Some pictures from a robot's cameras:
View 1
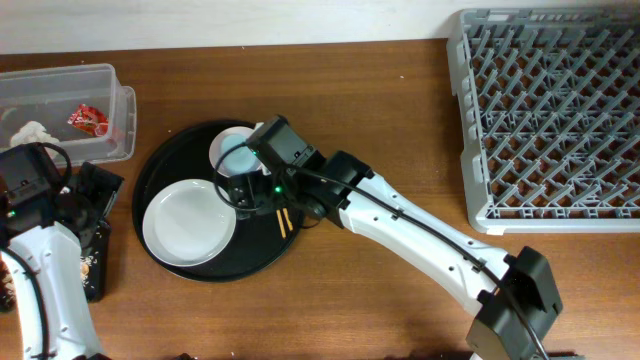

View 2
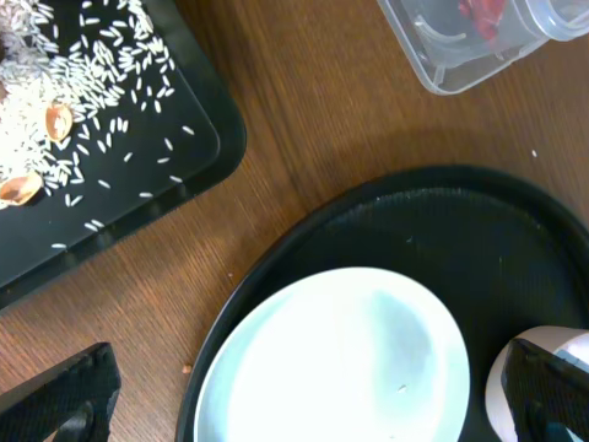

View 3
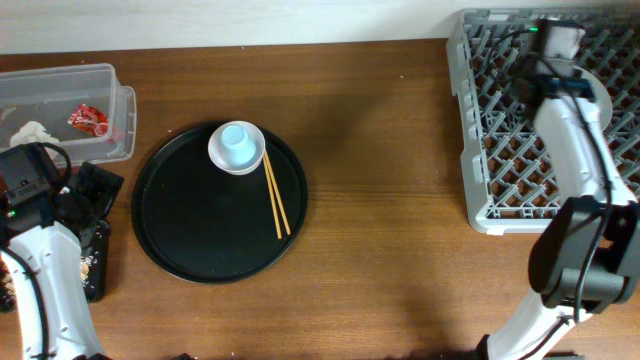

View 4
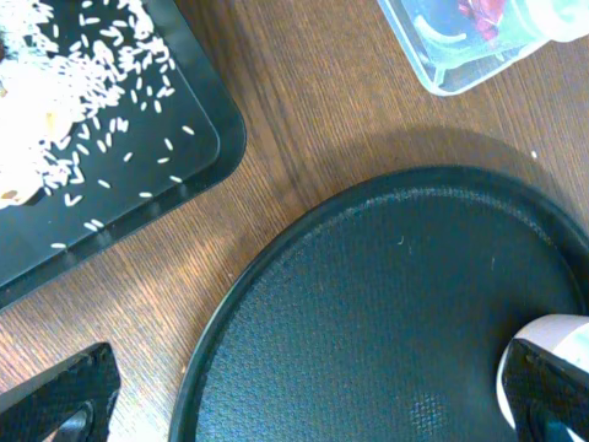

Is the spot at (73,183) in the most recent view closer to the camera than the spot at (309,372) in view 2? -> Yep.
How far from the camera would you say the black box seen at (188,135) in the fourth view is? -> 9.1 in.
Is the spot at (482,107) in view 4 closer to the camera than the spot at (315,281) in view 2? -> Nope.
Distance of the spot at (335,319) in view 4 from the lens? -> 10.4 in.
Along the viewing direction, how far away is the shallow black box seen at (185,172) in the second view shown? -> 9.2 in.
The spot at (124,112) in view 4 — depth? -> 8.7 in.
